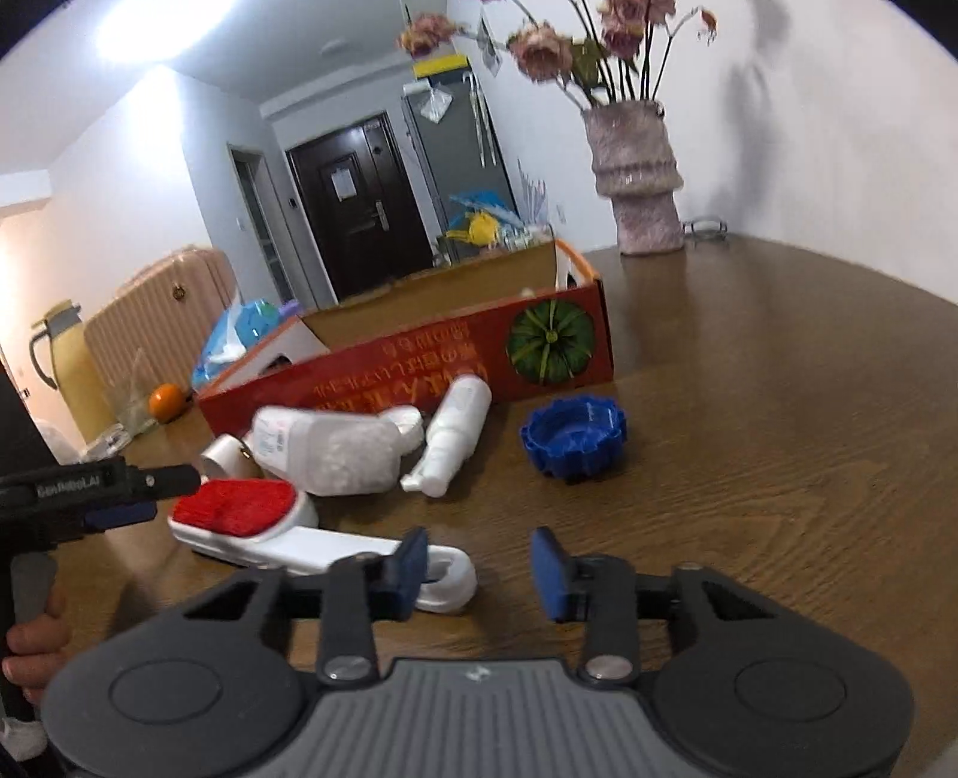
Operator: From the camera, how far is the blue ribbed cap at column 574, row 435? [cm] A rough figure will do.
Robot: 22 cm
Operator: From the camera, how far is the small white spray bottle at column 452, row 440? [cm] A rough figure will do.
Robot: 24 cm
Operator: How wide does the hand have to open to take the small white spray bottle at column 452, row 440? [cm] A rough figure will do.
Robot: 3 cm
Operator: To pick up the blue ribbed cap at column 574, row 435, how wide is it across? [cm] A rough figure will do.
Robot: 5 cm
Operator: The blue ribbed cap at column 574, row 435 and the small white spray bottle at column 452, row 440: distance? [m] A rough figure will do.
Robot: 0.07 m
